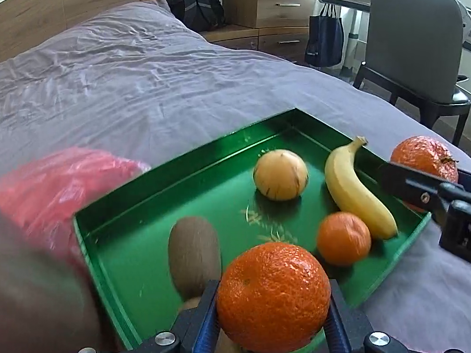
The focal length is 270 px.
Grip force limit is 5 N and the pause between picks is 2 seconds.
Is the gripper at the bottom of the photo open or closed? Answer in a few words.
Closed around an orange fruit
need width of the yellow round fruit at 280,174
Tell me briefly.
About 52 millimetres.
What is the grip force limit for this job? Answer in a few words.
5 N
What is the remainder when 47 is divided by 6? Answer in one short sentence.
The remainder is 5.
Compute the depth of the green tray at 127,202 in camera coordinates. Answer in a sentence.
It's roughly 245 millimetres from the lens.
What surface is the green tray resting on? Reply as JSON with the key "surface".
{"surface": "bed with a grey cover"}
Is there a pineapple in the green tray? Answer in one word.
No
